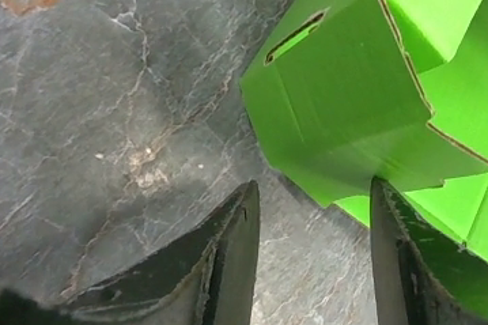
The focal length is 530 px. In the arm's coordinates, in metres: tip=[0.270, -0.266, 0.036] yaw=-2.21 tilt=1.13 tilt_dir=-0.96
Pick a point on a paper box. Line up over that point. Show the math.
Paper box: at (413, 70)
Where the gripper would land: (267, 198)
Offset right in the image: about -0.007 m (measured in the arm's xy plane; from this camera angle, the point appears right of the landing spot)
Offset up in the image: about 0.023 m
Image right, in the arm's axes = (cos(yaw), sin(yaw)) = (cos(-2.21), sin(-2.21)) = (-0.597, -0.803)
Image up, in the arm's axes = (-sin(yaw), cos(yaw)) = (0.803, -0.597)
Move = offset right * image right + offset up * image up = -0.007 * (-0.597, -0.803) + 0.023 * (0.803, -0.597) = (0.023, -0.008) m
Goal = tip + move = (0.270, -0.266) + (0.023, -0.008) = (0.293, -0.274) m
Distance to move = sqrt(0.023^2 + (-0.008)^2) = 0.024 m
Lined up before the move (within 0.02 m)? 0.024 >= 0.02, so no
